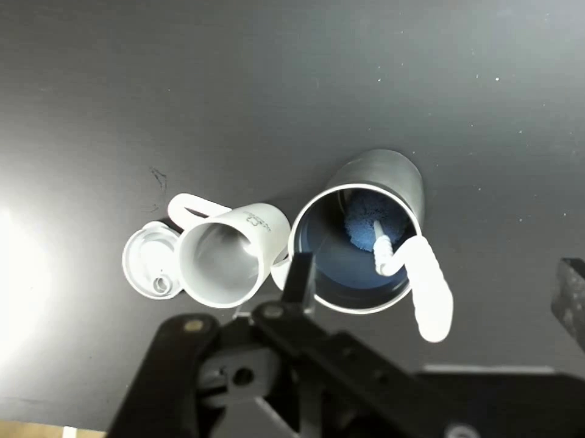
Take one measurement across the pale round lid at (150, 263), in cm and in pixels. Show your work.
Physical size ~ 9.3 cm
Endpoints: (148, 223), (153, 299)
Apparent size = sqrt((153 - 148)**2 + (299 - 223)**2) = 76 px
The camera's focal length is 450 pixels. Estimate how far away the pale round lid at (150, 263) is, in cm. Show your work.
Depth = focal length * physical size / apparent size = 450 * 9.3 / 76 = 55.1 cm
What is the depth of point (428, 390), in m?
0.079
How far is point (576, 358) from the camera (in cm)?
51.7
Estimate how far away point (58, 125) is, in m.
0.530
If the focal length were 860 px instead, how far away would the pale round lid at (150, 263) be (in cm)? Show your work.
Depth = focal length * physical size / apparent size = 860 * 9.3 / 76 = 105.2 cm
